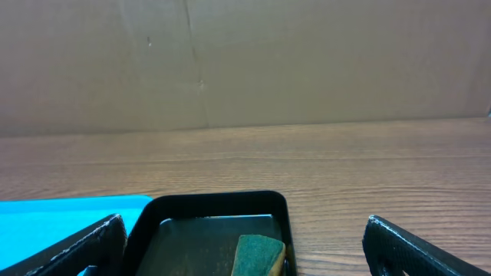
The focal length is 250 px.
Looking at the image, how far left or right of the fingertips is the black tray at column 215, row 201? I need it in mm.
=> 39 mm to the left
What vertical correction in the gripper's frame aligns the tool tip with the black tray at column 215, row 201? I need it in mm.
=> 151 mm down
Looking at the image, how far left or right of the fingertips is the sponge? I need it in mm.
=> 14 mm to the right
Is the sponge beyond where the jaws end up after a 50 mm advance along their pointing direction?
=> Yes
